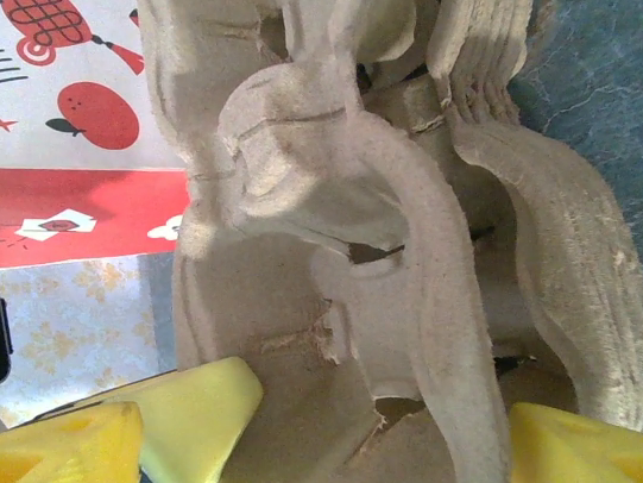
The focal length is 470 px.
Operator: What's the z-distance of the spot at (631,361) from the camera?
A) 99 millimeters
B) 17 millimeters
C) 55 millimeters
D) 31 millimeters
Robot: A) 99 millimeters
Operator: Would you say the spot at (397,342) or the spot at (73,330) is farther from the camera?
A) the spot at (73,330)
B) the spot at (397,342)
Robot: A) the spot at (73,330)
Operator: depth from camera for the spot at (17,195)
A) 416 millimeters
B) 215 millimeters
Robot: B) 215 millimeters
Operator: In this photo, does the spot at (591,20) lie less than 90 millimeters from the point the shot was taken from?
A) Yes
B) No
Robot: B) No
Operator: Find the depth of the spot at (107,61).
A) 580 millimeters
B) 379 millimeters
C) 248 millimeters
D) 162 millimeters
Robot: C) 248 millimeters
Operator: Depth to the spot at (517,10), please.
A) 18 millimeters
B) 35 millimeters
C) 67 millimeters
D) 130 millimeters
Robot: D) 130 millimeters
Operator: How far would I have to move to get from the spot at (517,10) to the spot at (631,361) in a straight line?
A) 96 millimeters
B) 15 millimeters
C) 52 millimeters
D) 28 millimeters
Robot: A) 96 millimeters
